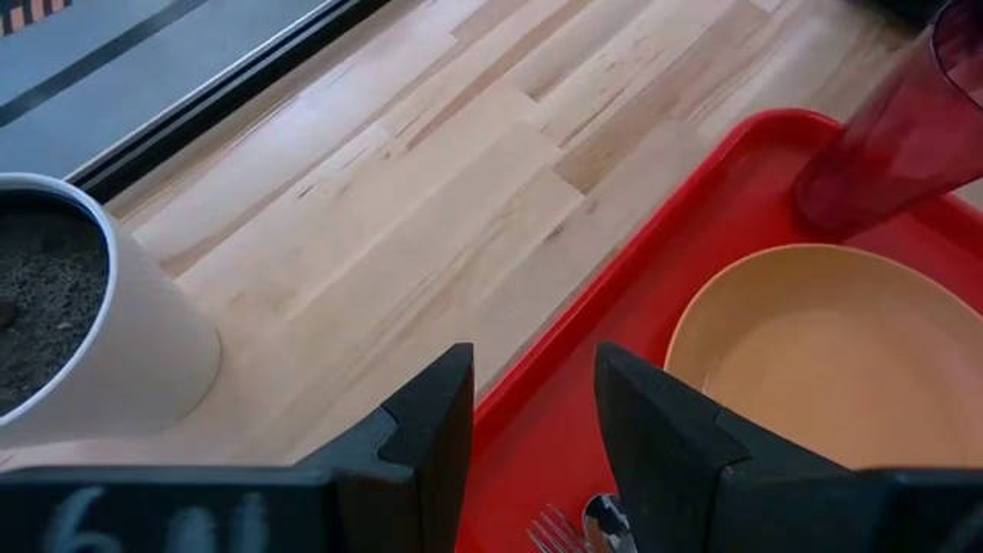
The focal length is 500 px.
Input: How much more must the gripper move forward for its fingers to be level with the fork in cm? No need to be exact.
Output: 15 cm
Input: How much does the wrist need to advance for the fingertips to be even with the cup at 902,155 in cm? No need to be exact.
Output: 21 cm
Input: Which way is the cup at 902,155, left or right of the gripper jaws?
Output: right
Input: Is the white plant pot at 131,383 beyond where the jaws end up after a 7 cm advance along their pointing direction?
Output: yes
Input: how much sideways and how much vertical for the gripper to target the white plant pot
Answer in cm. No need to be exact.
Output: 20 cm to the left; 8 cm down
Input: What lateral correction lines the TCP up with the fork in cm? No need to be exact.
Output: 2 cm to the right
